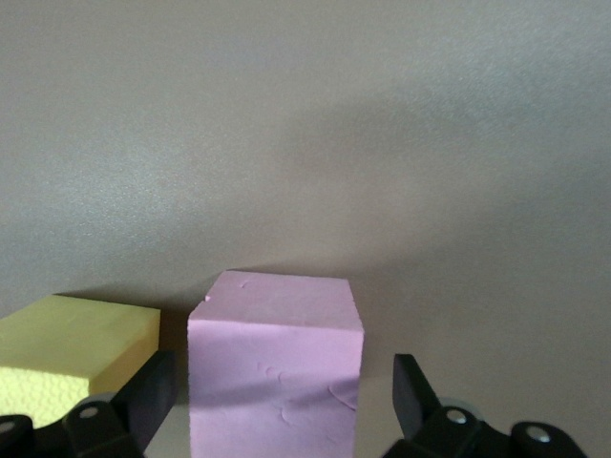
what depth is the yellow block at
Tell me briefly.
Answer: Somewhere near 5.9 inches.
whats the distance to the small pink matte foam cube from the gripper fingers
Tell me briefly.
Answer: 1.6 inches in a straight line.
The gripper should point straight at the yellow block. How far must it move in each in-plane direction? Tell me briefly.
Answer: I'd say 3.4 inches to the left and 0.6 inches up.
